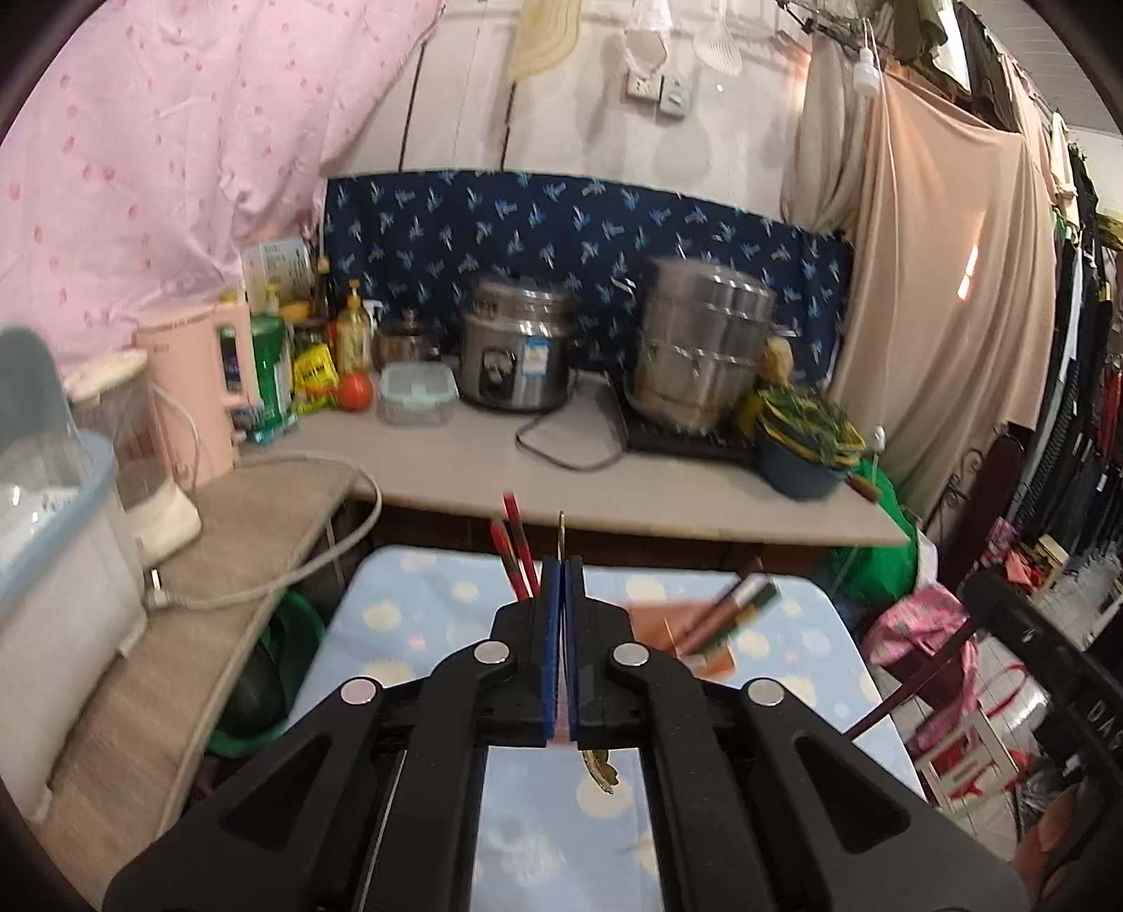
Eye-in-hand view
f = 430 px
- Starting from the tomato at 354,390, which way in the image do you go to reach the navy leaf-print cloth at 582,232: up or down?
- up
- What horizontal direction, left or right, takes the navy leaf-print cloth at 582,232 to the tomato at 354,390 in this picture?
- left
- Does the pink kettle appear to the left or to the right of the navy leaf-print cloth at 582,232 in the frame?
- left
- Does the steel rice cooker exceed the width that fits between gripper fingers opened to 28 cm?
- no
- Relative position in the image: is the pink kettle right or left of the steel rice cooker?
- left
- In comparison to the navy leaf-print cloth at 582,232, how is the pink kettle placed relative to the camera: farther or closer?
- closer
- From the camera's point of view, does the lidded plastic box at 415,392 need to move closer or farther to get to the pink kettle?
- closer
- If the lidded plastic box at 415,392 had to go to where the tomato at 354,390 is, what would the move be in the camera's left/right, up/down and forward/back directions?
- 14 cm left, 1 cm up, 2 cm forward
